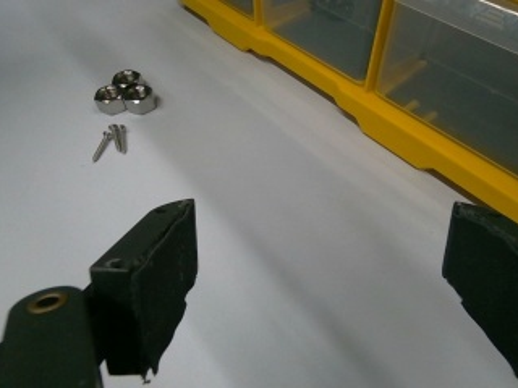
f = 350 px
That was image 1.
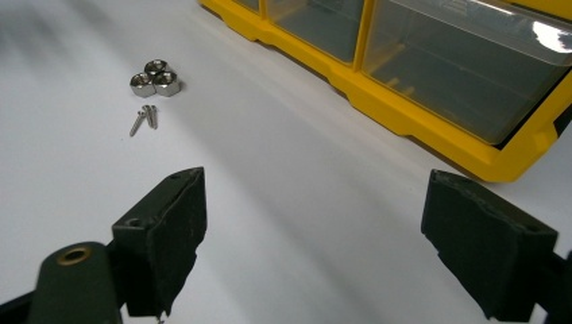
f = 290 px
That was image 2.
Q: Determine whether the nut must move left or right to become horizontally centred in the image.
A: right
